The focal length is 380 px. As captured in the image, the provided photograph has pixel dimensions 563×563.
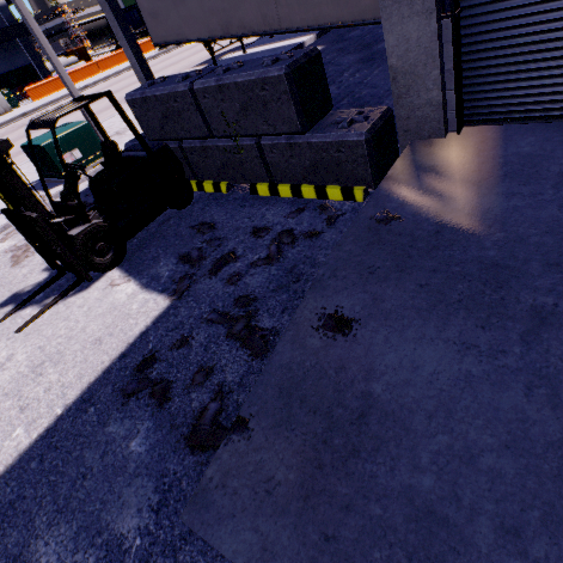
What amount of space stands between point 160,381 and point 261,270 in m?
1.73

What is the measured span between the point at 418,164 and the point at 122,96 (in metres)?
21.1

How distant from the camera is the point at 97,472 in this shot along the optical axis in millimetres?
3588

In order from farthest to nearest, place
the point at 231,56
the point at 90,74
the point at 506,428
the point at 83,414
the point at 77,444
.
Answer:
the point at 90,74 → the point at 231,56 → the point at 83,414 → the point at 77,444 → the point at 506,428

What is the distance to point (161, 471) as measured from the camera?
11.1ft

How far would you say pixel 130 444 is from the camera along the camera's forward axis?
369 centimetres

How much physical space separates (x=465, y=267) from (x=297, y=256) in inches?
84.7

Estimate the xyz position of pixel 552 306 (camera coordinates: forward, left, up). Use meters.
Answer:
(2.81, -2.07, -0.18)

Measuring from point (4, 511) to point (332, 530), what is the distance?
2.90 meters

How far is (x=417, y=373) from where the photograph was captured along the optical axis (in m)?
2.94

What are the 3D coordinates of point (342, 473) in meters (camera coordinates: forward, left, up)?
(2.75, -0.43, -1.31)

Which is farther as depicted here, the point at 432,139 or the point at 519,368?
the point at 432,139

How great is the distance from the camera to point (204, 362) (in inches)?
162

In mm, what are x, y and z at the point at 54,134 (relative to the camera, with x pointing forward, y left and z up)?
(5272, 3080, 2033)

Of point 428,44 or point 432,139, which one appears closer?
point 428,44

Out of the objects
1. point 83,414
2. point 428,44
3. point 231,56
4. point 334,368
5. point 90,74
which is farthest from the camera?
point 90,74

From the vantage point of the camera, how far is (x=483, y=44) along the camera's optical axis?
4438 mm

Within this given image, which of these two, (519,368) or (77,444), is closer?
(519,368)

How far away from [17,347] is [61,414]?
179 cm

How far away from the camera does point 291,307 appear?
4274 millimetres

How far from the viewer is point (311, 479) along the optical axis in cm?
282

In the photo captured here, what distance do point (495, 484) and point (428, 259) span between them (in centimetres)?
188

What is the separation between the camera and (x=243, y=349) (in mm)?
4060
